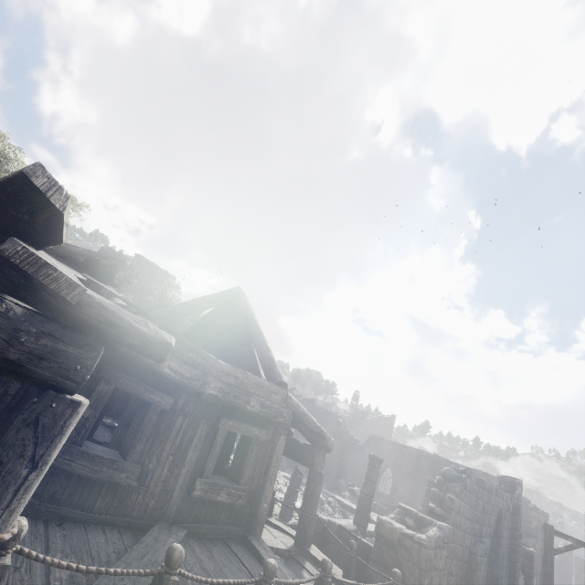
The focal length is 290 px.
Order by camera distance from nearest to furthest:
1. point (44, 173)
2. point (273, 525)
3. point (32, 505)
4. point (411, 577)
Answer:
point (44, 173) < point (32, 505) < point (411, 577) < point (273, 525)

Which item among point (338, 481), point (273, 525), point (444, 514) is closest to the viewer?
point (273, 525)

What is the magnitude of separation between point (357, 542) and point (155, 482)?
6600 mm

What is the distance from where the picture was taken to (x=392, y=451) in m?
36.0

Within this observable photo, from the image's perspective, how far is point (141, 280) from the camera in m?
26.6

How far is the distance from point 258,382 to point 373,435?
123 feet

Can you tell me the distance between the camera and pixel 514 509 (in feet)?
53.8

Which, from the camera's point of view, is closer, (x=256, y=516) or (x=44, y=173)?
(x=44, y=173)

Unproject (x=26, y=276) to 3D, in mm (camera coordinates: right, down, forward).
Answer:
(-2167, -131, 2387)

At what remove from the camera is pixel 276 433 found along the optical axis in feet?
22.5

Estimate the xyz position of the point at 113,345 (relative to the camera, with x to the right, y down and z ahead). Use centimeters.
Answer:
(-178, 53, 292)

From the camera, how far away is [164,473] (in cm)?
517

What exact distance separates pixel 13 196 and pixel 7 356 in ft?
4.31

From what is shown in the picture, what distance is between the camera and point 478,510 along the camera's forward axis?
11.4m

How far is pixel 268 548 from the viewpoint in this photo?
5992mm

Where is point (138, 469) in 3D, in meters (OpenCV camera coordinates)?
(-2.55, 2.92, 4.84)

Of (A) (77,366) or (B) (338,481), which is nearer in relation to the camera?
(A) (77,366)

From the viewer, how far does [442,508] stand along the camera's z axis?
9500 mm

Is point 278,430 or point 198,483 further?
point 278,430

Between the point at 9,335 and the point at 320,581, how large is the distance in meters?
5.61

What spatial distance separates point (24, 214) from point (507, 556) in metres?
23.4

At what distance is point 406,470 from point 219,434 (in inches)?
1436

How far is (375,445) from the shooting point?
3762 centimetres
